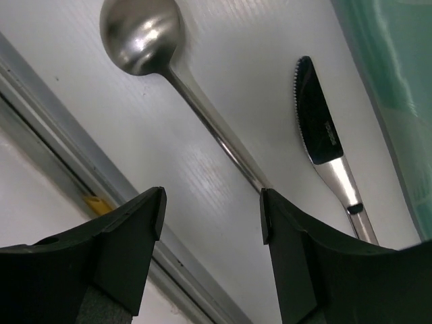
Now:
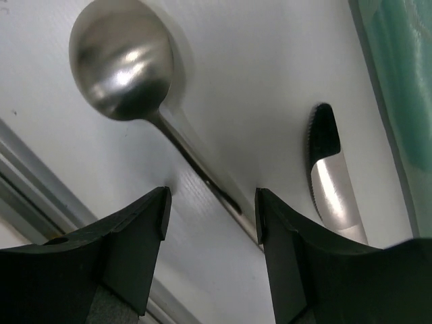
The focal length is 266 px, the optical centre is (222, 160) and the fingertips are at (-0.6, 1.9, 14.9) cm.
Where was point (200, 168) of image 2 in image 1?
[205, 118]
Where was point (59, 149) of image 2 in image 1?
[91, 110]
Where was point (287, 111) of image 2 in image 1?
[276, 65]
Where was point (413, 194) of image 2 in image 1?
[390, 133]
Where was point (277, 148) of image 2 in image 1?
[269, 98]
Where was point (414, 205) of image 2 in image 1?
[393, 146]
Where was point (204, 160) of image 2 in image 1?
[207, 110]
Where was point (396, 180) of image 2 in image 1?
[375, 120]
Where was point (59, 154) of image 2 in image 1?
[91, 114]
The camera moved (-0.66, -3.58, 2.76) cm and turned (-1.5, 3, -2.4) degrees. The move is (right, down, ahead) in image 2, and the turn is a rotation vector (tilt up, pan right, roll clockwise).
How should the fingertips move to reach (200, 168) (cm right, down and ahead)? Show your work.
Match in image 1: (205, 118)
Lens distortion: small
Without the rotation = (205, 118) rotated by (1.5, -3, 2.4) degrees = (193, 110)
Parallax in y = 110 - 168 = -58 px
Pixels from centre = 110 - 160 = -50 px
Depth = (focal length * move down - pixels from centre * move ahead) / parallax = (266 * (-3.58) - (-50) * 2.76) / (-58) = (-952.28 - (-138)) / (-58) = -814.28 / (-58) = 14.0 cm
Right of the camera = (x - centre x) * depth / focal length = (200 - 222) * 14.0 / 266 = -1.2 cm
Down from the camera = (y - centre y) * depth / focal length = (168 - 160) * 14.0 / 266 = 0.4 cm
From the fingertips = (right, down, depth) - fingertips = (-1.2, 0.4, 14.0) - (-0.6, 1.9, 14.9) = (-0.6, -1.5, -0.9) cm
Would the fingertips close on that exact spot? maybe
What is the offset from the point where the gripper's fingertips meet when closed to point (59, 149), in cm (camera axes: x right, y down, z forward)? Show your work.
Match in image 1: (91, 110)
Lens distortion: small
Without the rotation = (91, 110) rotated by (1.5, -3, 2.4) degrees = (75, 95)
Parallax in y = 95 - 149 = -54 px
Pixels from centre = 95 - 160 = -65 px
Depth = (focal length * move down - pixels from centre * move ahead) / parallax = (266 * (-3.58) - (-65) * 2.76) / (-54) = (-952.28 - (-179.4)) / (-54) = -772.88 / (-54) = 14.3 cm
Right of the camera = (x - centre x) * depth / focal length = (59 - 222) * 14.3 / 266 = -8.8 cm
Down from the camera = (y - centre y) * depth / focal length = (149 - 160) * 14.3 / 266 = -0.6 cm
From the fingertips = (right, down, depth) - fingertips = (-8.8, -0.6, 14.3) - (-0.6, 1.9, 14.9) = (-8.2, -2.5, -0.6) cm
Would the fingertips close on that exact spot? no
